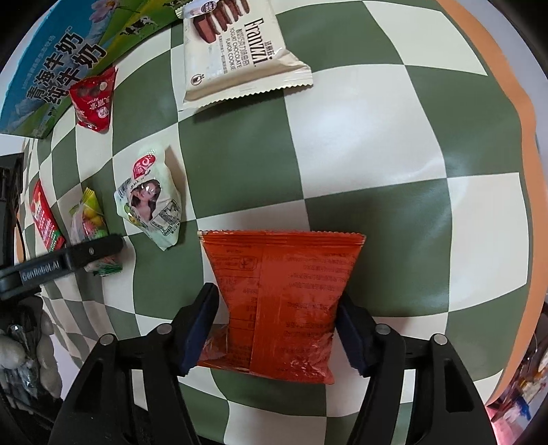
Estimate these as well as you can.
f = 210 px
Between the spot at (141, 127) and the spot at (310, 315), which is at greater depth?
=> The spot at (141, 127).
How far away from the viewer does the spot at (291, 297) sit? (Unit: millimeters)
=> About 94 mm.
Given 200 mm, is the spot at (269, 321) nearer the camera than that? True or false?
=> True.
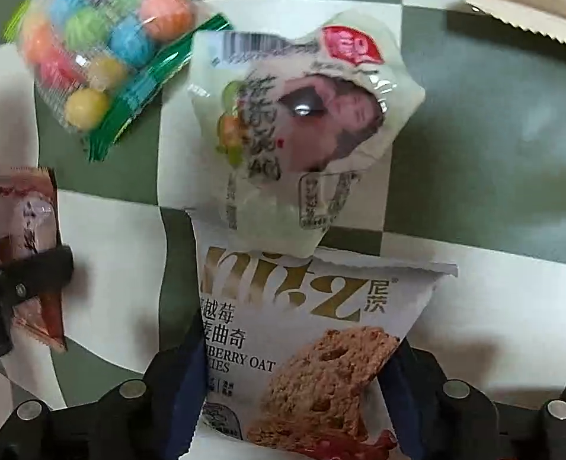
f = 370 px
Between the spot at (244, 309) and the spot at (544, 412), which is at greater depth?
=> The spot at (244, 309).
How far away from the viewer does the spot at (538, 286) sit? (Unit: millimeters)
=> About 95 mm.
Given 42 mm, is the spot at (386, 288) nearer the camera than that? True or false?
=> False.
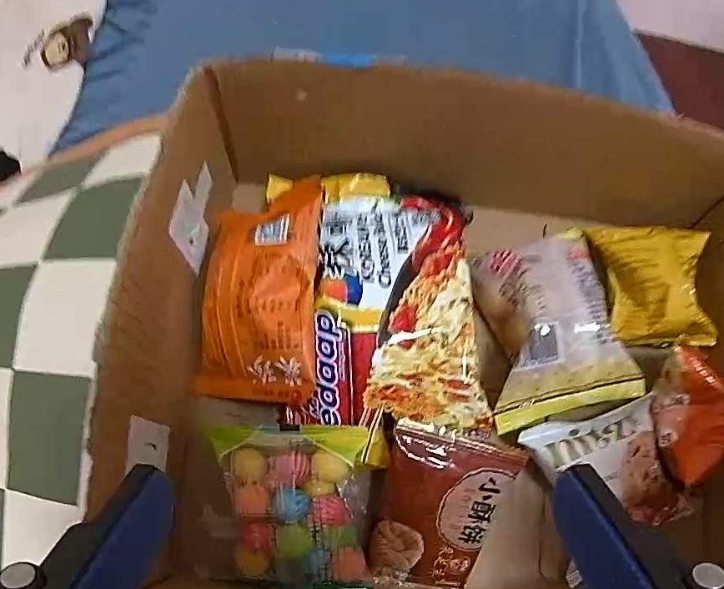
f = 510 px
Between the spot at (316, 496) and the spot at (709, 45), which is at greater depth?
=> The spot at (709, 45).
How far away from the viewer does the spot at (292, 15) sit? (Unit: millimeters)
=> About 918 mm.
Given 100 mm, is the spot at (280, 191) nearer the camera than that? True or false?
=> False.
